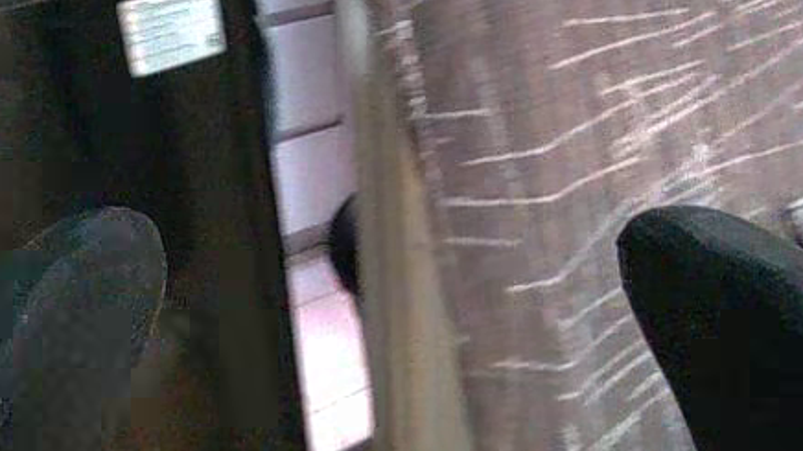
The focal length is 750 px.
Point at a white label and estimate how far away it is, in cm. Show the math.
Location: (172, 28)
Edges: (124, 40), (221, 19)
Size in the image = sqrt((221 - 124)**2 + (40 - 19)**2) = 99 px
Actual size ~ 6.6 cm
Depth = focal length * actual size / size in the image = 750 * 6.6 / 99 = 50.0 cm
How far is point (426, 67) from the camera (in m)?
0.265
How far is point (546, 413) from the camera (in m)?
0.273
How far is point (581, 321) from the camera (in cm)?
27.2
